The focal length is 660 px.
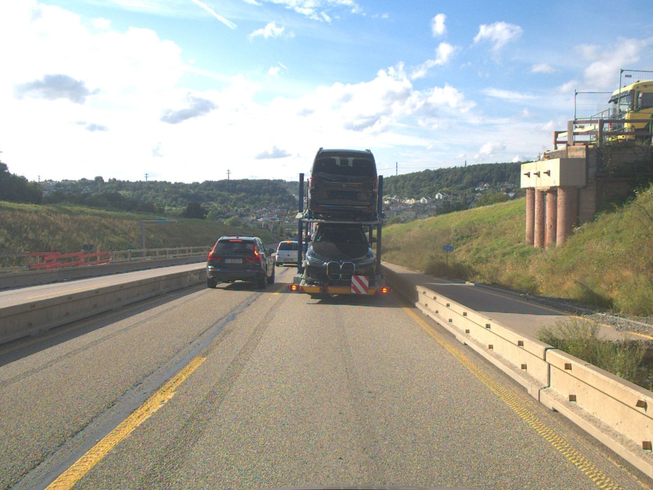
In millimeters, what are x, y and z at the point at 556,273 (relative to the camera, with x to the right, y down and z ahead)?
(8081, 961, 23034)

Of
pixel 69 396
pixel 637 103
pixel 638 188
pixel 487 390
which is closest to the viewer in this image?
pixel 69 396

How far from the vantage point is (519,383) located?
23.6 ft

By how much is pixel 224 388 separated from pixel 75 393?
146 cm

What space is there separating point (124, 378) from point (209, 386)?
3.60ft

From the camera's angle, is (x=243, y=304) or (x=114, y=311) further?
(x=243, y=304)

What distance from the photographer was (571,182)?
29949 millimetres

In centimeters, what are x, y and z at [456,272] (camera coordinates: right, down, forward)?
(574, 119, 2906)

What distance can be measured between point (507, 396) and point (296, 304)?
9971mm

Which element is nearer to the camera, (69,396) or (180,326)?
(69,396)

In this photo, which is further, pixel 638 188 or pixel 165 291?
pixel 638 188

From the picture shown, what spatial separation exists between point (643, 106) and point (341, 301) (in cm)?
2043

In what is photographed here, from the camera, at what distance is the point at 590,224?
29.4 meters

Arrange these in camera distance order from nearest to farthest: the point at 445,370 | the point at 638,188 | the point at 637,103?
1. the point at 445,370
2. the point at 638,188
3. the point at 637,103

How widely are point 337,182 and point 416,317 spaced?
183 inches

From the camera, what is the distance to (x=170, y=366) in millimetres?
8001

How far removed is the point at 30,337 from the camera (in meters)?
10.1

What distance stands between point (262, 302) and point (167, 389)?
32.5 ft

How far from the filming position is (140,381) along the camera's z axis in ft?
23.4

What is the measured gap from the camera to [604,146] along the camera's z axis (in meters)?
29.7

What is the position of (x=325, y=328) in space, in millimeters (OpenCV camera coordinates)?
(-27, 1416, 11748)

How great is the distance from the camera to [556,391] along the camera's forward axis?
621cm

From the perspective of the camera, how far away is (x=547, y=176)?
3191 cm
